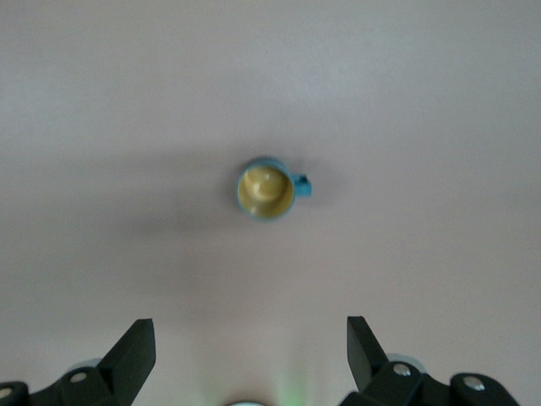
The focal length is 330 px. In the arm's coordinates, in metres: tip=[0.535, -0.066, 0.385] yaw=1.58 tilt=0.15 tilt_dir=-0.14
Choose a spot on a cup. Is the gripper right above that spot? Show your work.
Cup: at (269, 189)
Going straight down, the gripper lands at: (268, 180)
Offset right in the image ≈ 0.001 m
Offset up in the image ≈ -0.015 m
Image right, in the arm's axes = (cos(yaw), sin(yaw)) = (cos(1.58), sin(1.58)) = (-0.009, 1.000)
Image up, in the arm's axes = (-sin(yaw), cos(yaw)) = (-1.000, -0.009)
Move = offset right × image right + offset up × image up = 0.001 × (-0.009, 1.000) + (-0.015) × (-1.000, -0.009) = (0.015, 0.001) m
Goal = tip + move = (0.535, -0.066) + (0.015, 0.001) = (0.550, -0.065) m
Distance to move = √(0.015² + 0.001²) = 0.015 m
Lined up (within 0.02 m)? 0.015 < 0.02, so yes
